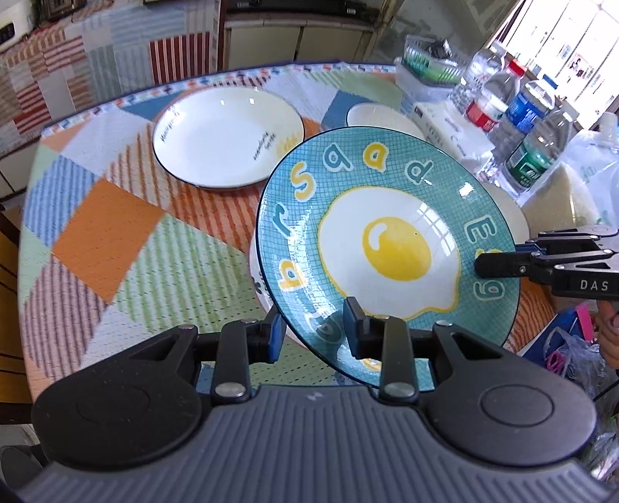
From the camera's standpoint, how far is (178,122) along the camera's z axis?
0.353 metres

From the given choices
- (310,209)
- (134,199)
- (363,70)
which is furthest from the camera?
(363,70)

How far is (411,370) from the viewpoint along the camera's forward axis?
0.223ft

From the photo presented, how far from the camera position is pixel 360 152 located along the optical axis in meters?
0.209

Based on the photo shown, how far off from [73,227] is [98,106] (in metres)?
0.256

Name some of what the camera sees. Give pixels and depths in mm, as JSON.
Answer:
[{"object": "white plate", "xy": [228, 136], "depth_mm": 374}]

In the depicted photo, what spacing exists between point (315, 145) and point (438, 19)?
2.438 meters

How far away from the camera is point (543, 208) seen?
342 millimetres

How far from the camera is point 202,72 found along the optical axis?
104.3 cm

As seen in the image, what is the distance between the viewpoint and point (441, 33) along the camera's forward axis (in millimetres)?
1767

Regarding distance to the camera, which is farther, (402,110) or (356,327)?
(402,110)

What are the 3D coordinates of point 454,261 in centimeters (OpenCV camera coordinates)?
(10.6, 1.6, 19.9)

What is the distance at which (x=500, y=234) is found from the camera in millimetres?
195

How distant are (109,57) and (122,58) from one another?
55mm

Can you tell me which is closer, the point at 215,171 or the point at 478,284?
the point at 478,284

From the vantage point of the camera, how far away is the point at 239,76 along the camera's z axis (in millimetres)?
457

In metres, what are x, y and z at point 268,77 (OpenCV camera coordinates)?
(-0.083, -0.301, 0.471)

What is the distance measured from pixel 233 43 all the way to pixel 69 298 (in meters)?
1.173
